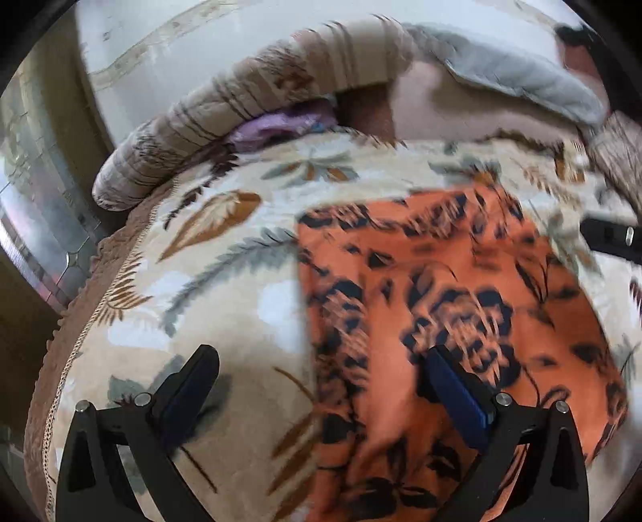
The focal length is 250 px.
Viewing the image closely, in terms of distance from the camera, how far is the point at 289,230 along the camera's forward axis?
10.94 inches

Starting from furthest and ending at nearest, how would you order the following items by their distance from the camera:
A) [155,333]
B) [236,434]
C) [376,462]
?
[155,333]
[236,434]
[376,462]

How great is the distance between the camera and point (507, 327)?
0.359ft

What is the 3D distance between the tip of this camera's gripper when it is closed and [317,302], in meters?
0.036

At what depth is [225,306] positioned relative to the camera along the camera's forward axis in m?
0.218

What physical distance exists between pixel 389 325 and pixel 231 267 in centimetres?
18.5

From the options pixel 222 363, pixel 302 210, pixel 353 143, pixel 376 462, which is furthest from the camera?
pixel 353 143

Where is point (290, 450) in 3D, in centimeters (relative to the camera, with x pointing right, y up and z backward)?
(-1.9, -11.1, -12.7)

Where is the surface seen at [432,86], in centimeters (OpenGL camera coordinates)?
(23.9, 40.2, -36.7)

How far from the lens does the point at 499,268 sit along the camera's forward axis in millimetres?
135

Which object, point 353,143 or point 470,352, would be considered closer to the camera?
point 470,352

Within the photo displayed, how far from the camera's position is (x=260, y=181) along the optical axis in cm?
37.8

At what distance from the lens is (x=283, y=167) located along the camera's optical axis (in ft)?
1.286

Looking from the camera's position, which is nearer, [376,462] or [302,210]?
[376,462]

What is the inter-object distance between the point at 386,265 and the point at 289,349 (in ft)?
0.310

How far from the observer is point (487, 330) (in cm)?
11.2

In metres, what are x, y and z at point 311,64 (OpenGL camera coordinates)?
(-0.013, 0.329, -0.278)

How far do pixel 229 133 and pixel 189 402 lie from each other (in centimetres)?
46.3

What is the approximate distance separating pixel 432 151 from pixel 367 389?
17.49 inches

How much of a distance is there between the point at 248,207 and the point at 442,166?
1.053 ft

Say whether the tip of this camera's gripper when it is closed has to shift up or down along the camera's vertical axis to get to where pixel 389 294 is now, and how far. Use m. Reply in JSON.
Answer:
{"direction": "up", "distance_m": 0.024}

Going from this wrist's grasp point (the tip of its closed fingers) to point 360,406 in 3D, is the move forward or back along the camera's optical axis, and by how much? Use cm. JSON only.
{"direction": "back", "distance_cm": 2.0}

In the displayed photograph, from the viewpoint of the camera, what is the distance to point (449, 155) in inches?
14.77

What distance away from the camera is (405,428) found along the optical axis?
0.326ft

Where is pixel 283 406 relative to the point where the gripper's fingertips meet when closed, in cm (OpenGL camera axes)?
(-2.5, -5.4, -1.9)

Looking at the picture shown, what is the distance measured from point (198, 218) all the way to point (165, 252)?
0.072m

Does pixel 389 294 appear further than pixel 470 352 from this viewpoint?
Yes
